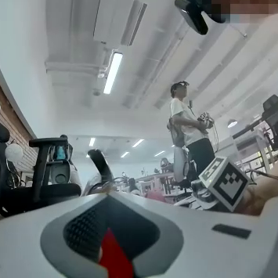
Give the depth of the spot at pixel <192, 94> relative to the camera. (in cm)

roughly 425.4 centimeters

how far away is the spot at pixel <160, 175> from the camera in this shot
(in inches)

roughly 135.3 inches

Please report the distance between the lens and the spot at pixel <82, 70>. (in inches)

roughly 80.3 inches

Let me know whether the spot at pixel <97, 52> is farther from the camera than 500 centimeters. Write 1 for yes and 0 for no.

0

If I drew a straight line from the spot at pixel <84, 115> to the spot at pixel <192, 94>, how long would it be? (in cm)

roughly 396.6 centimeters

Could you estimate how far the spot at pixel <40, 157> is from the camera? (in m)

roughly 0.491 meters

